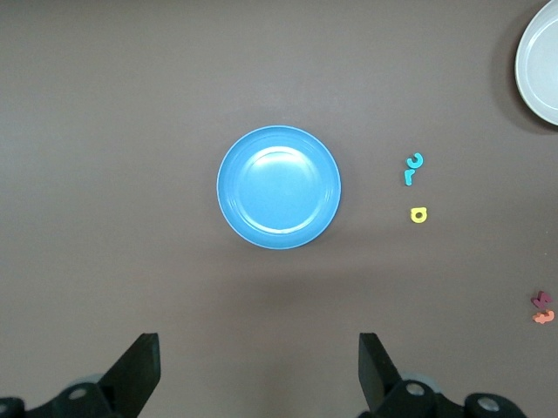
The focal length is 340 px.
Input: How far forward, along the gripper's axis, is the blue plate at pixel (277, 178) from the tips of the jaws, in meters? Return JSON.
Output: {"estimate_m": 0.397}
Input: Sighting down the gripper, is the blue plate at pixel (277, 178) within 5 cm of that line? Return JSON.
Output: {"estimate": false}
